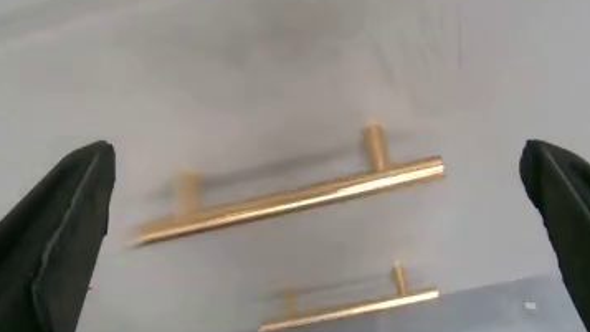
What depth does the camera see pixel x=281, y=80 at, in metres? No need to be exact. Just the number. 0.28
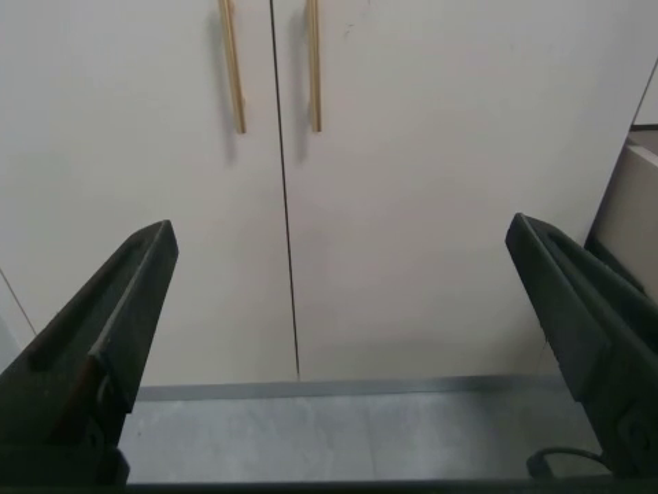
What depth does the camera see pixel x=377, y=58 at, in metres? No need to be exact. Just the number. 0.48
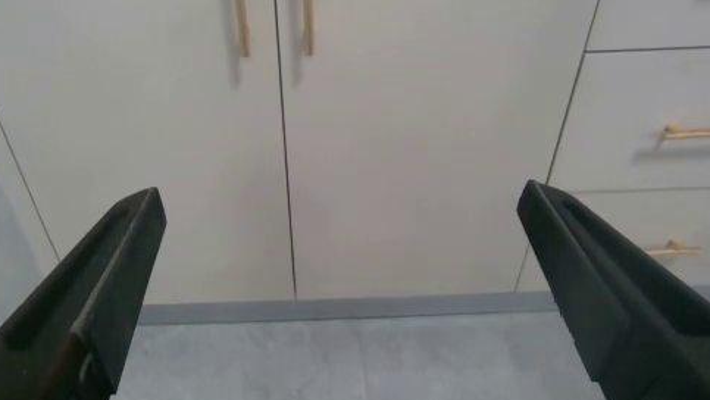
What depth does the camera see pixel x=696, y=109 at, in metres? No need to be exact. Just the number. 0.79
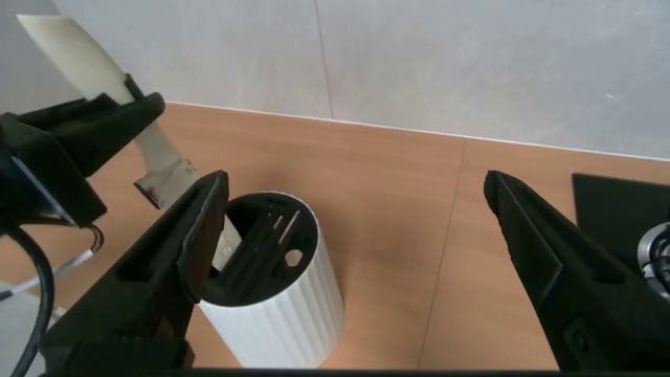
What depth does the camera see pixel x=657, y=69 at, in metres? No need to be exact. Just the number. 0.56
